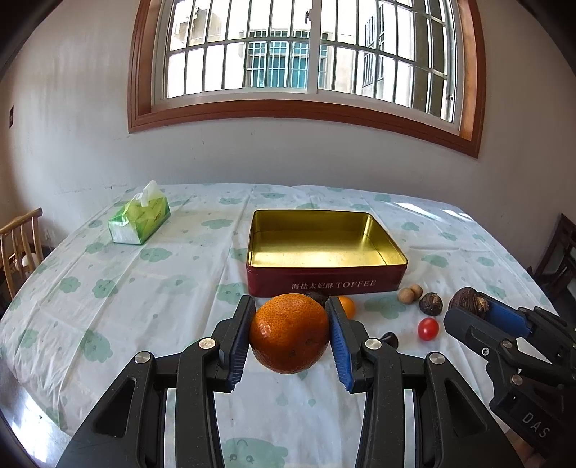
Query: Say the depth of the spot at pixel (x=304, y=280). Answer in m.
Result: Close to 0.283 m.
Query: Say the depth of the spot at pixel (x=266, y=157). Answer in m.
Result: Close to 0.759 m.
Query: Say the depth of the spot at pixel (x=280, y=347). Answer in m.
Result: Close to 0.088 m.
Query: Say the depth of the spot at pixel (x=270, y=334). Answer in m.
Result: Close to 0.090 m.
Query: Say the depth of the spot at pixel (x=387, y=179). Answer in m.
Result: Close to 0.779 m.
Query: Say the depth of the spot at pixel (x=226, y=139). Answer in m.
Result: Close to 0.723 m.
